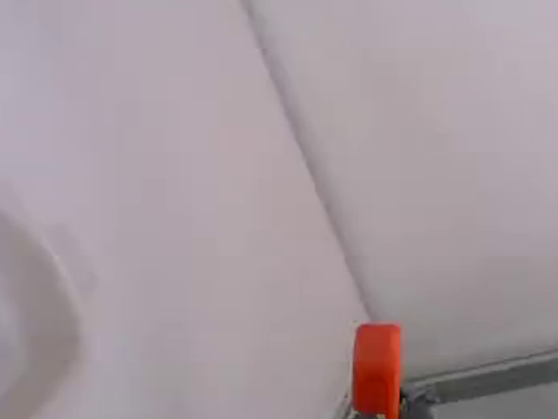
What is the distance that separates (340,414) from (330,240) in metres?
0.266

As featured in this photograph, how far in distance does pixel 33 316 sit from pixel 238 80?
484 millimetres

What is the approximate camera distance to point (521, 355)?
939 mm

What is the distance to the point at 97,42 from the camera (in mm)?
637

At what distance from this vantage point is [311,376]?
0.806 m

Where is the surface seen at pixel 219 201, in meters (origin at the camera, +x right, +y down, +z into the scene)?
(-0.065, -0.009, 0.741)

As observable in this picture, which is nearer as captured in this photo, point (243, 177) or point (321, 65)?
point (243, 177)

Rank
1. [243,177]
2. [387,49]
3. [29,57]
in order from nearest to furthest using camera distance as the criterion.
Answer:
[29,57]
[243,177]
[387,49]

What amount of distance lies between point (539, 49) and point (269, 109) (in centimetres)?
38.7

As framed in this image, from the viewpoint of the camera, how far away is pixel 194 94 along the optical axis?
0.763 metres

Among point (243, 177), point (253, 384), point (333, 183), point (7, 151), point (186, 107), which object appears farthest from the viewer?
point (333, 183)

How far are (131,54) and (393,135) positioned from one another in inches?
15.83

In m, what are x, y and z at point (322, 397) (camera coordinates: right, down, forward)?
(0.057, 0.242, 0.816)

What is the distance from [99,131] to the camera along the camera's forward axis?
0.602 metres

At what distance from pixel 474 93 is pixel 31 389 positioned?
660mm

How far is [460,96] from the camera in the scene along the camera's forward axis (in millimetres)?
867

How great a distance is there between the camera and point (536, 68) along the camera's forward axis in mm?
816

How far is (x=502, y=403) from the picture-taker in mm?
976

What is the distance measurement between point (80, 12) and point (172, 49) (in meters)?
0.136

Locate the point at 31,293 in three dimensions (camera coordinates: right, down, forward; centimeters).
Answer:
(-16.7, 5.8, 46.5)

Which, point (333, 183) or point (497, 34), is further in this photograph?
point (333, 183)

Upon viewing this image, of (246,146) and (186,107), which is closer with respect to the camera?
(186,107)

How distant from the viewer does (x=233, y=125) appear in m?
0.820
